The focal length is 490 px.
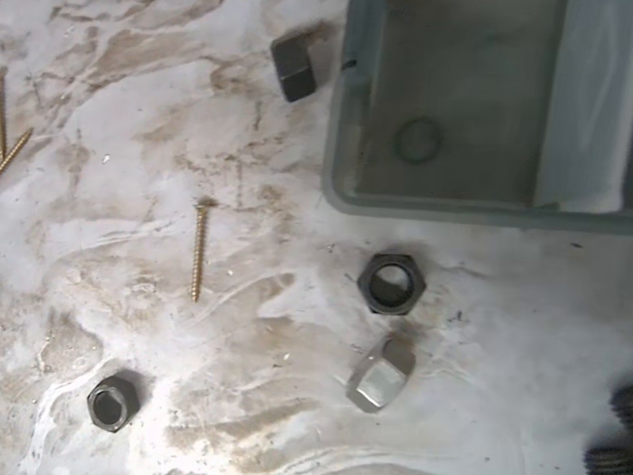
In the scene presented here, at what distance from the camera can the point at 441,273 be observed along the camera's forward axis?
20.3 centimetres

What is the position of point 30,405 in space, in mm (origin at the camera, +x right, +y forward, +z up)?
(-141, 211, -79)

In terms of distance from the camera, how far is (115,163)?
212mm

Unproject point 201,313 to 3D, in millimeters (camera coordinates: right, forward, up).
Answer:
(-49, 208, -31)

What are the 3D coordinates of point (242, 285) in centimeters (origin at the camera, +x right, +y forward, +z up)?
(-3.2, 20.7, -1.9)

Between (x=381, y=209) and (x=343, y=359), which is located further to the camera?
(x=343, y=359)

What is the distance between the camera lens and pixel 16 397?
21.2cm

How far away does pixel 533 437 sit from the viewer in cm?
19.9

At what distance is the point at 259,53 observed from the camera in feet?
0.687

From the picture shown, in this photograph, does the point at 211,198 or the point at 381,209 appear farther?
the point at 211,198

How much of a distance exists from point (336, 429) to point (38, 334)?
0.145 m

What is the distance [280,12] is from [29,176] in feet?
0.434

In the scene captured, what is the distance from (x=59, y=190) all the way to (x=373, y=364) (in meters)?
0.156

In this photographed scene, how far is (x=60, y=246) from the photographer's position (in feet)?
0.697

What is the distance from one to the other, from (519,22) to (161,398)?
7.40 inches

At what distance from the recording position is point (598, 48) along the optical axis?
0.169m

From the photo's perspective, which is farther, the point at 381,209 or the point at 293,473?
the point at 293,473

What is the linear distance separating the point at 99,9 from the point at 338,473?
0.215 metres

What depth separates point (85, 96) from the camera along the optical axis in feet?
0.702

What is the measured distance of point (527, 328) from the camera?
20.1cm

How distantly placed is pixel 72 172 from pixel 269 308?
0.110 metres
